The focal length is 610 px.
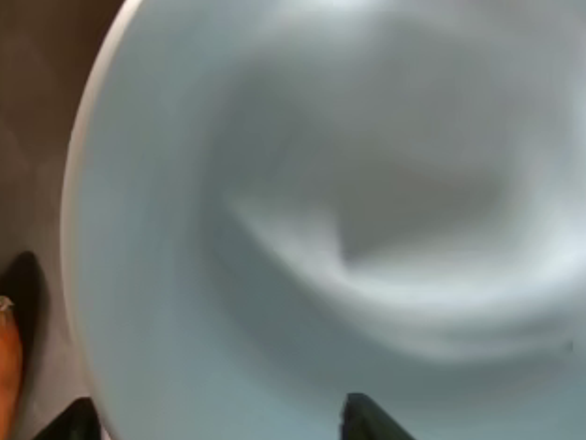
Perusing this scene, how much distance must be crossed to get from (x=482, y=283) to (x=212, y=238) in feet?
0.18

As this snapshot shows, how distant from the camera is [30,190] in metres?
0.12

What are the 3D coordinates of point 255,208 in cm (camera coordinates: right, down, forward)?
(-0.8, -0.2, 11.8)

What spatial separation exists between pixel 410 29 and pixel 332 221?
3.9 centimetres

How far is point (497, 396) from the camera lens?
12.4cm

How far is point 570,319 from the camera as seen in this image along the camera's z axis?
0.13m

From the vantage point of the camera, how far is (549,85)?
0.12 metres

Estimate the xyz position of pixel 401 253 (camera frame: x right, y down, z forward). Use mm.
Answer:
(21, 7, 126)

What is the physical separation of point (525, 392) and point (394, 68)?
67 millimetres

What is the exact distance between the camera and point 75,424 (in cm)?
7.8

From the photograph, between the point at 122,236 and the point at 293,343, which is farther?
the point at 293,343

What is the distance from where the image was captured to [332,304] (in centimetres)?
12.4

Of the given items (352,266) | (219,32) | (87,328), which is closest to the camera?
(87,328)

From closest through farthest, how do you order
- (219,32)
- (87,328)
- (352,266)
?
1. (87,328)
2. (219,32)
3. (352,266)

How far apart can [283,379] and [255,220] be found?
0.100 ft

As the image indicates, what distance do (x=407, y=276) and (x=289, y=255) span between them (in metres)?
0.03

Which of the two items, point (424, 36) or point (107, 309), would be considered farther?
point (424, 36)

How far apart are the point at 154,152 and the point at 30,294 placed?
0.05m

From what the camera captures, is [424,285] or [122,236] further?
[424,285]

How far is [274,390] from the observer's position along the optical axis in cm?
11.2

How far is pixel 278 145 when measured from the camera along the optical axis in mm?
117

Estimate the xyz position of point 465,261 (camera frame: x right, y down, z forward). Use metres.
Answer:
(0.034, 0.008, 0.128)

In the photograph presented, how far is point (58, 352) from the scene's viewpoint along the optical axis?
0.410ft
